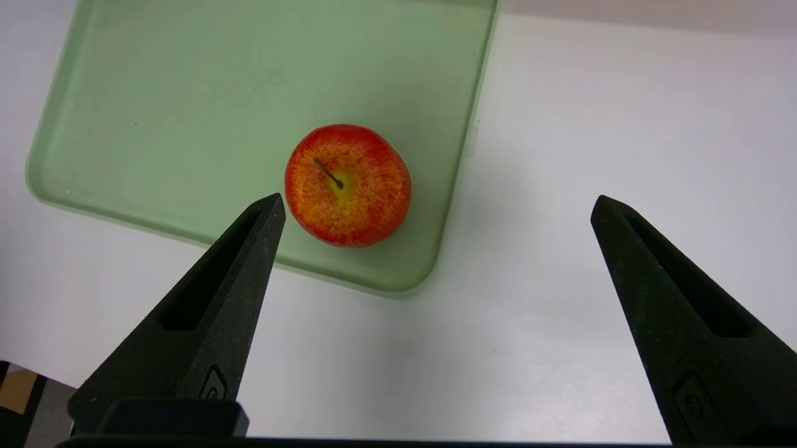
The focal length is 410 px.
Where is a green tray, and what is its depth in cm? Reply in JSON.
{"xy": [197, 83], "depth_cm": 34.6}
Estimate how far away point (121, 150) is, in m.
0.353
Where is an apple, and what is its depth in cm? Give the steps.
Pixel: (347, 175)
Opposite edges: (285, 185), (410, 185)
Size in pixels = 410 - 285 = 125 px
True size ≈ 7.5 cm
Depth = focal length * true size / size in pixels = 410 * 7.5 / 125 = 24.6 cm
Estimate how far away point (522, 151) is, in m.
0.287
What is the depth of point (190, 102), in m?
0.345
